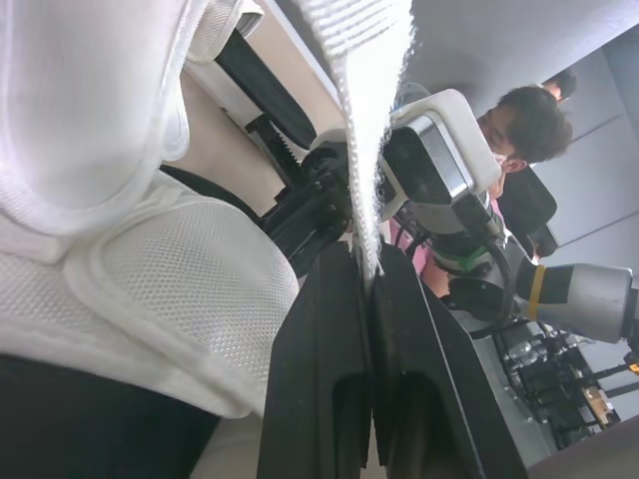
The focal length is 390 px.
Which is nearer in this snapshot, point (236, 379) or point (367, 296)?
point (367, 296)

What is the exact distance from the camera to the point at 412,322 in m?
0.06

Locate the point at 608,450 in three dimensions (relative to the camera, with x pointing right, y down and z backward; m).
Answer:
(0.192, 0.142, -0.260)

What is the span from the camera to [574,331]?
1.095ft

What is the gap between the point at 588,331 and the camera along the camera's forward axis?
12.77 inches

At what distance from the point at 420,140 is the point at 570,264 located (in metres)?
0.27

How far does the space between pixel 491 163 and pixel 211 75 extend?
0.689 feet

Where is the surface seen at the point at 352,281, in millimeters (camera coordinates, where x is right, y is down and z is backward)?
(6, 8, -71)

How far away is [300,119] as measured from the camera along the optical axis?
14.26 inches

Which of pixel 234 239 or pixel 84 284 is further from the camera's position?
pixel 234 239

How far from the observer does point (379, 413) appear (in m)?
0.06

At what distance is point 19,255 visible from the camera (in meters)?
0.10

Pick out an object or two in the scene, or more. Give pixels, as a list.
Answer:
- person [518,120]

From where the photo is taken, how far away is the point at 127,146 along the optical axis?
0.11 m

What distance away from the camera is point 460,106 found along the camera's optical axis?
0.17 m

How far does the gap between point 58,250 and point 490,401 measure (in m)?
0.10

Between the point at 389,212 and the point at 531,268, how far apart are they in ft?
0.70

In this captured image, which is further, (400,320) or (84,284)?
(84,284)
